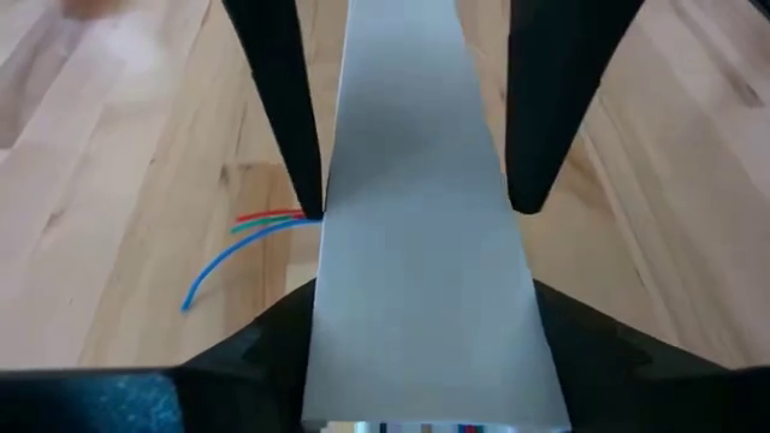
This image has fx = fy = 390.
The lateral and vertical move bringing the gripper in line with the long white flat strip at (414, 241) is 0.4 centimetres left and 1.7 centimetres up.
